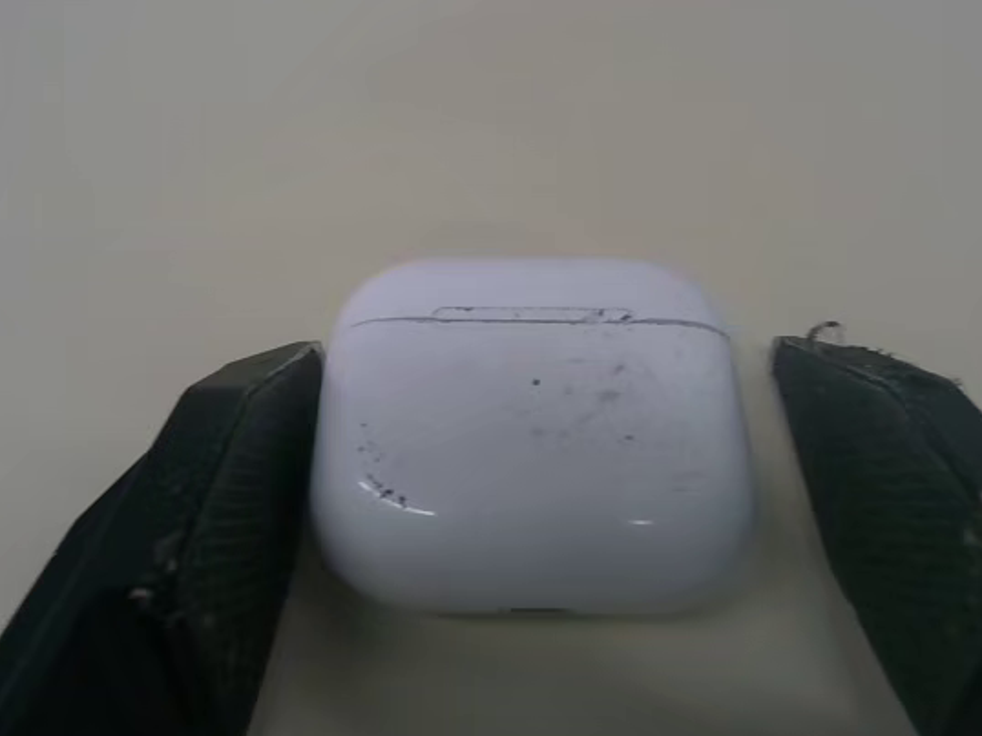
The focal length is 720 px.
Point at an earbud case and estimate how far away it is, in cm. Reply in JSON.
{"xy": [533, 433], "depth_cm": 7.9}
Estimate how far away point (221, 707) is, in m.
0.064
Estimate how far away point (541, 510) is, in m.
0.075
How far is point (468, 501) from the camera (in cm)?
7.6
